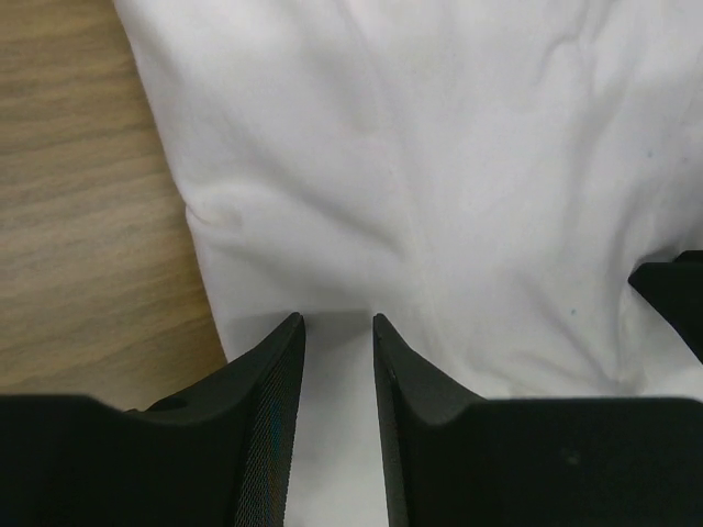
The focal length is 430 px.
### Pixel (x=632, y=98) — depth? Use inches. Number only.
7.2

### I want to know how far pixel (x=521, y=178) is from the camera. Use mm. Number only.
171

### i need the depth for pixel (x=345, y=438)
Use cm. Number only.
17.3

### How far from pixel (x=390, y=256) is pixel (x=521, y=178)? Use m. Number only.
0.063

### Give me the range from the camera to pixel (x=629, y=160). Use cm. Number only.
18.6

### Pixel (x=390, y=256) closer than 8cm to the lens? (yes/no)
No

